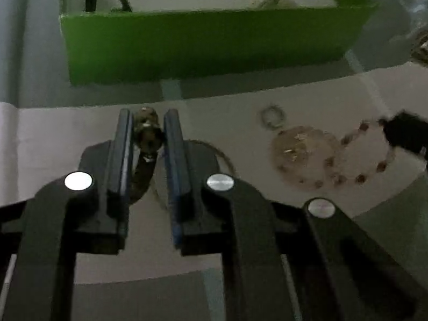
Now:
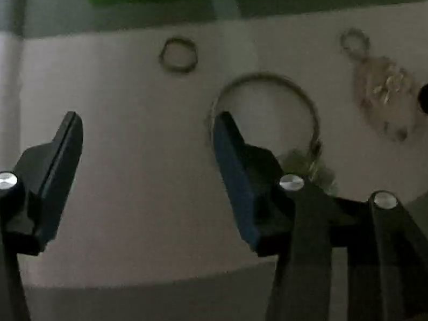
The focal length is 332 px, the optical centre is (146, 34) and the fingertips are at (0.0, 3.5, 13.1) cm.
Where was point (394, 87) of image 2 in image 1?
[305, 149]
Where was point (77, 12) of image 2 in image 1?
[60, 89]
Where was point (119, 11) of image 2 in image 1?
[91, 90]
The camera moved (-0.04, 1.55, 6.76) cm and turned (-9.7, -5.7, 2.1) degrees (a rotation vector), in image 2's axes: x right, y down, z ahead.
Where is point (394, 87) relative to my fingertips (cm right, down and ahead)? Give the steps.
Same point in image 1: (305, 149)
Lens distortion: too large to triangulate
Estimated depth: about 16.3 cm
Right of the camera: about 15.5 cm
Down from the camera: about 3.3 cm
Offset = (right, down, depth) - fingertips = (15.5, 3.3, 16.3) - (0.0, 3.5, 13.1) = (15.5, -0.2, 3.2) cm
Between the fingers? no
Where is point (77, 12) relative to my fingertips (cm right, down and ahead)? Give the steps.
Same point in image 1: (60, 89)
Lens distortion: too large to triangulate
Estimated depth: about 19.8 cm
Right of the camera = (x - centre x) * depth / focal length = (77 - 146) * 19.8 / 332 = -4.1 cm
Down from the camera = (y - centre y) * depth / focal length = (12 - 34) * 19.8 / 332 = -1.3 cm
Offset = (right, down, depth) - fingertips = (-4.1, -1.3, 19.8) - (0.0, 3.5, 13.1) = (-4.1, -4.8, 6.7) cm
Between the fingers? no
